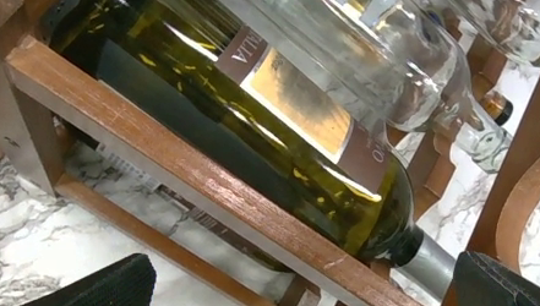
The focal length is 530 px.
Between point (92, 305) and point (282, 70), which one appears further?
point (282, 70)

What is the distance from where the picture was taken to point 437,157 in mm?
329

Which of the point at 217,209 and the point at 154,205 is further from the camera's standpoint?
the point at 154,205

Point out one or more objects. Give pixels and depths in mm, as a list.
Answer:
- green bottle (233, 105): 249 mm

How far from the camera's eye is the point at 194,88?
0.247 m

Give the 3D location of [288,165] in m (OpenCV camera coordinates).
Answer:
(0.009, 0.006, 0.258)

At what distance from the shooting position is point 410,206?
0.285 m

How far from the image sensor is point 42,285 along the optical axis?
382 millimetres

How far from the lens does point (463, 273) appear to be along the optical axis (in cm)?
13.7

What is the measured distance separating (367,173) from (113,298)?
16.8 cm

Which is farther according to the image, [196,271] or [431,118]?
[196,271]

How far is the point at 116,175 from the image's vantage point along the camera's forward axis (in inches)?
16.28

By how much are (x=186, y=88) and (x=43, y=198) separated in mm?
204

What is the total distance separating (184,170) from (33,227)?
0.254 meters

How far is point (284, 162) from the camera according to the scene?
25.7 centimetres

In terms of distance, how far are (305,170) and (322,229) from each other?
0.108 feet

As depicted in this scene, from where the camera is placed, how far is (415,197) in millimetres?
318

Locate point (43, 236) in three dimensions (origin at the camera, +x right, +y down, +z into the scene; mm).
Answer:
(-159, 60, 389)
